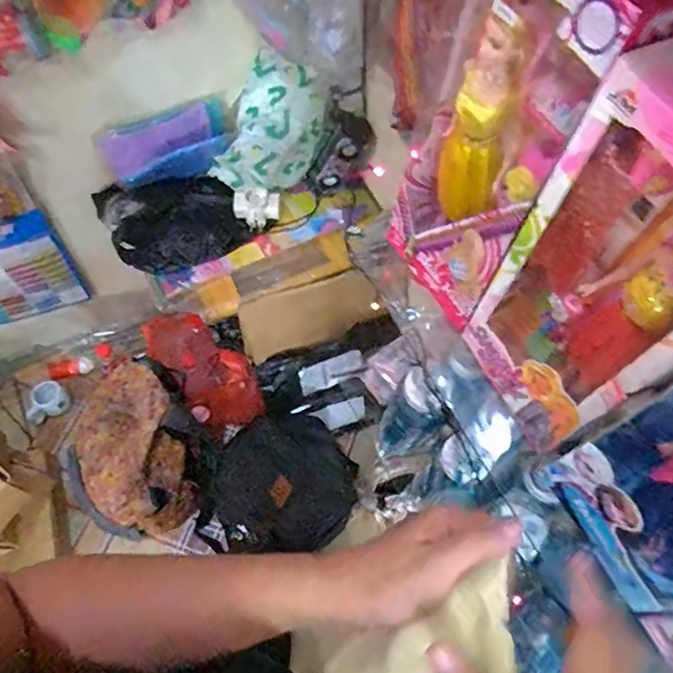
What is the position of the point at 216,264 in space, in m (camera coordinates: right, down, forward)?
(-0.237, -0.142, 1.083)

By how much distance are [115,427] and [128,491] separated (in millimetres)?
147

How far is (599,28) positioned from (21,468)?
4.429 feet

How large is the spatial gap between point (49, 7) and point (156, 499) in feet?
3.12

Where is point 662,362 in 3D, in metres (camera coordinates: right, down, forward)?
(0.197, 0.016, 0.331)

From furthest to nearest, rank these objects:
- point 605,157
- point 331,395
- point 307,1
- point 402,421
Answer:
point 331,395, point 402,421, point 307,1, point 605,157

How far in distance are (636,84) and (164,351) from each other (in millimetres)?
1166

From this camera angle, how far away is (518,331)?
526mm

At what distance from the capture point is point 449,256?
526 mm

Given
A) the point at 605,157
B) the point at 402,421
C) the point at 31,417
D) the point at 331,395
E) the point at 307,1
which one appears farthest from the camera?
the point at 31,417

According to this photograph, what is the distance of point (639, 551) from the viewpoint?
41.7 centimetres

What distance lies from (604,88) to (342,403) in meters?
1.11

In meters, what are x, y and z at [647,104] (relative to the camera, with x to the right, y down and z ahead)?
(0.158, -0.118, 0.278)

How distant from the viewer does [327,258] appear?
1123mm

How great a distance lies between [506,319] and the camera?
53.8cm

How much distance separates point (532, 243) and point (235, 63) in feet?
3.05

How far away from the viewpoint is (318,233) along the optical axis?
113.0 centimetres

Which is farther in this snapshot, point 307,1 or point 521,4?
point 307,1

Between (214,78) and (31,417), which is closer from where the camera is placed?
(214,78)

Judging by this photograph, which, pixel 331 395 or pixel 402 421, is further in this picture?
pixel 331 395

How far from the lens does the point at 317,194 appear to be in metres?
1.16

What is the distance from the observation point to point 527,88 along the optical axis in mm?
377

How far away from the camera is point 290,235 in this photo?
1.11 metres
